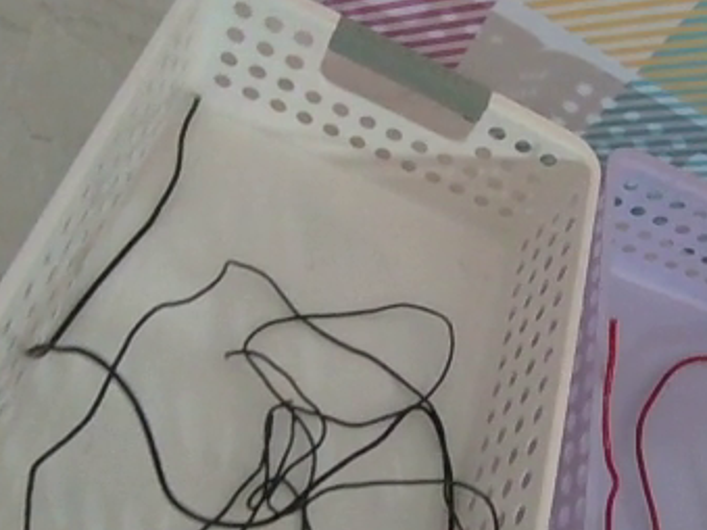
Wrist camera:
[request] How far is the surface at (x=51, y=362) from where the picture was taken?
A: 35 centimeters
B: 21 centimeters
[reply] A
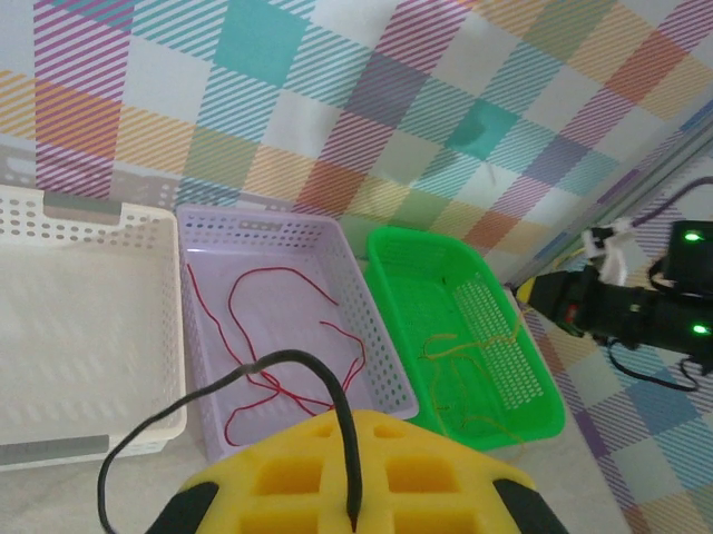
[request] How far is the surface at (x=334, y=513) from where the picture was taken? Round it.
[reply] 6 centimeters.
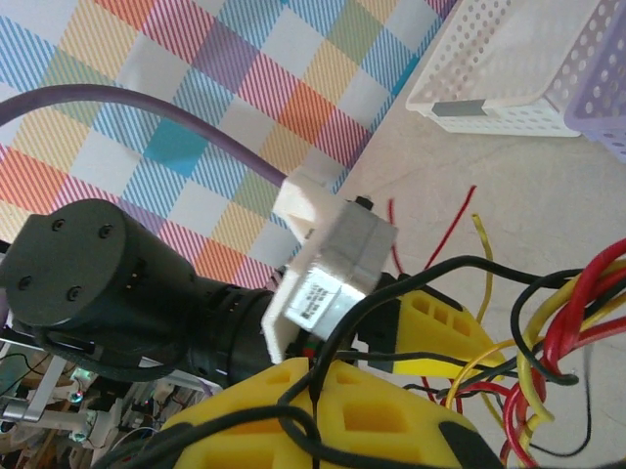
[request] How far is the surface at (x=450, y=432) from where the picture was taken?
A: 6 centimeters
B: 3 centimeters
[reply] A
